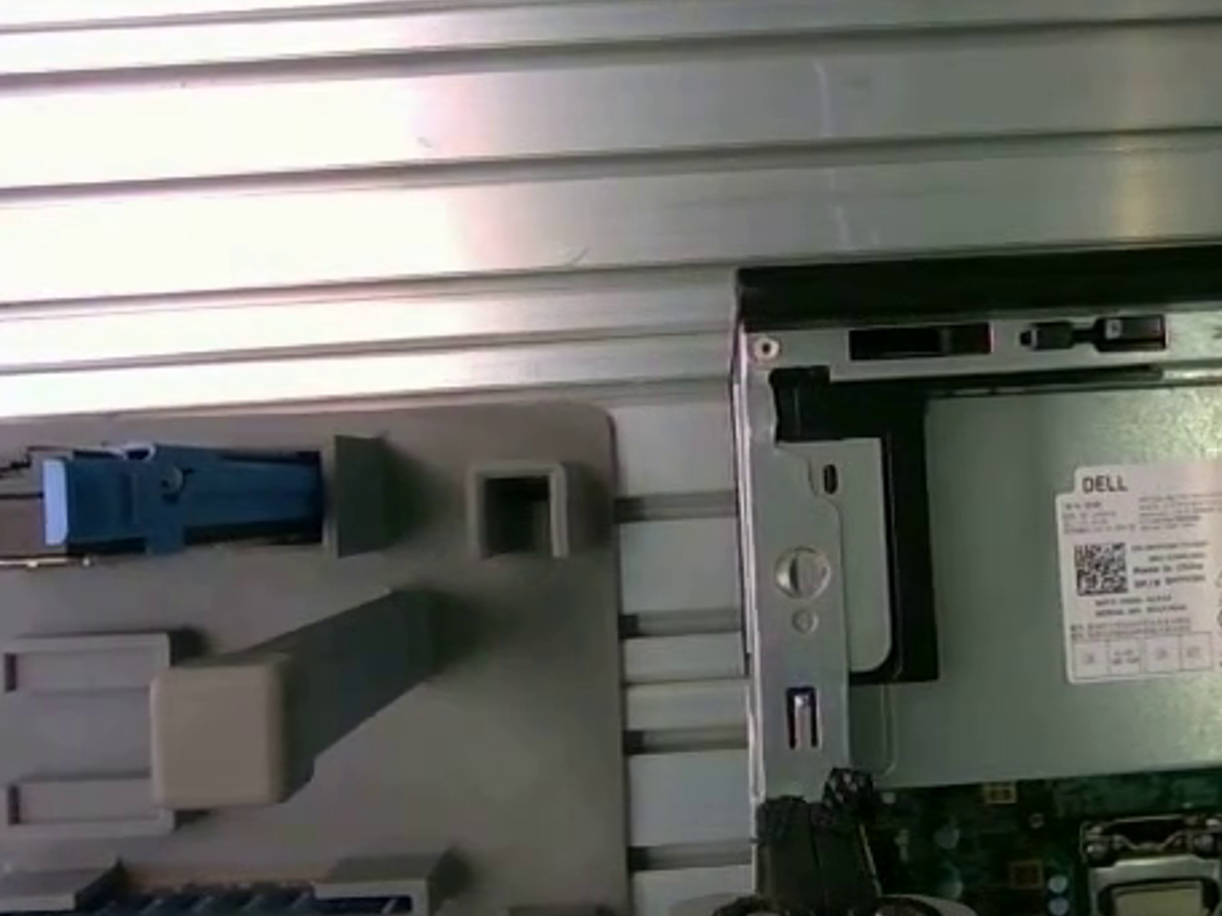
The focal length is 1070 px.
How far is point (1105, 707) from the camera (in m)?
0.208
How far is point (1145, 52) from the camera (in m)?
0.374
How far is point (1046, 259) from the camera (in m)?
0.200
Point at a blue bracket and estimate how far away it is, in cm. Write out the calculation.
Pixel: (151, 498)
Edges: (179, 445), (186, 545)
Size in pixels = √((186 − 179)² + (545 − 445)²) = 100 px
True size ≈ 2.3 cm
Depth = focal length × true size / size in pixels = 1070 × 2.3 / 100 = 24.6 cm
